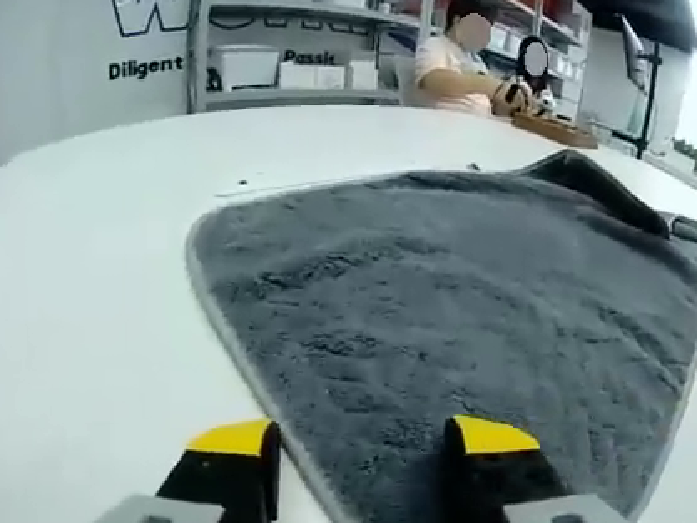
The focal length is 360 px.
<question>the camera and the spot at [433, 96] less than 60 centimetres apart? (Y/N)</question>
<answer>N</answer>
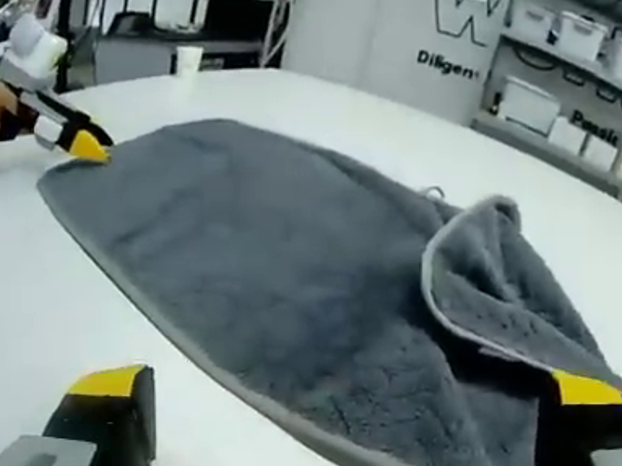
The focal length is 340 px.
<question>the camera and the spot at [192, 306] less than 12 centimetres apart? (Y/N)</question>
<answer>N</answer>
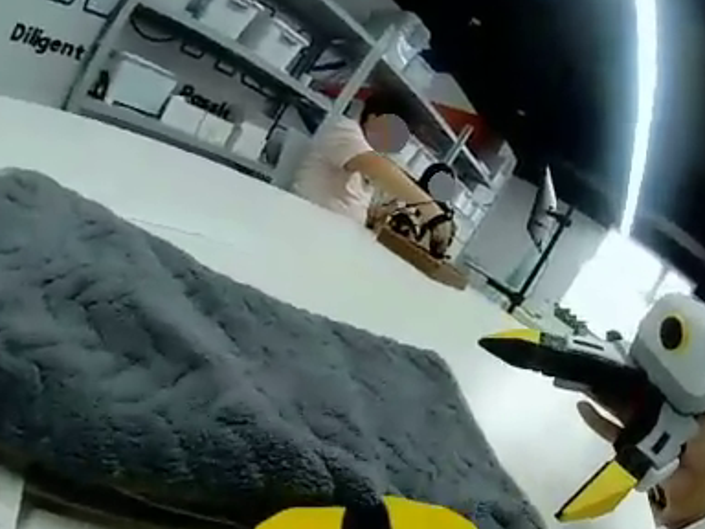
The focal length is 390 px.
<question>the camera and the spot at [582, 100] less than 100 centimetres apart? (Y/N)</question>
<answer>N</answer>
